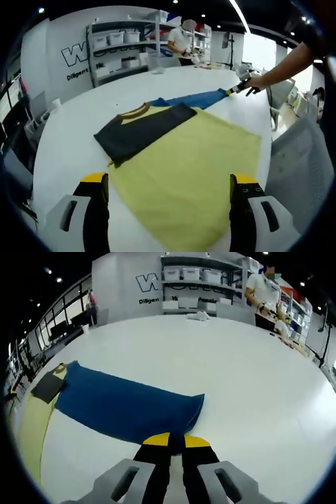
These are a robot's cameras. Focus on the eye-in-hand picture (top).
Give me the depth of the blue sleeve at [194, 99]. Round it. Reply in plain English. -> The distance from the camera to the blue sleeve at [194, 99] is 0.47 meters.
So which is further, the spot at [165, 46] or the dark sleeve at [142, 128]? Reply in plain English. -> Of the spot at [165, 46] and the dark sleeve at [142, 128], the more remote from the camera is the spot at [165, 46].
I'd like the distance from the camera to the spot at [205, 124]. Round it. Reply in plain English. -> The distance between the lens and the spot at [205, 124] is 0.33 meters.
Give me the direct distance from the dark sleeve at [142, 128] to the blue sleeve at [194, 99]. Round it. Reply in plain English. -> The estimated distance from the blue sleeve at [194, 99] to the dark sleeve at [142, 128] is 0.28 meters.
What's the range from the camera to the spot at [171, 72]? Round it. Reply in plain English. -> The spot at [171, 72] lies at roughly 1.02 meters from the camera.
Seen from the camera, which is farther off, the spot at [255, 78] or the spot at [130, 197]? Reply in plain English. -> Of the pair the spot at [255, 78] and the spot at [130, 197], the one farther out is the spot at [255, 78].
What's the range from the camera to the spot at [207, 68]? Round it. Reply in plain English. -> From the look of it, the spot at [207, 68] is 1.35 meters from the camera.
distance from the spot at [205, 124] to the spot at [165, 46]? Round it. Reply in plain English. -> The distance separating the spot at [205, 124] and the spot at [165, 46] is roughly 3.51 meters.
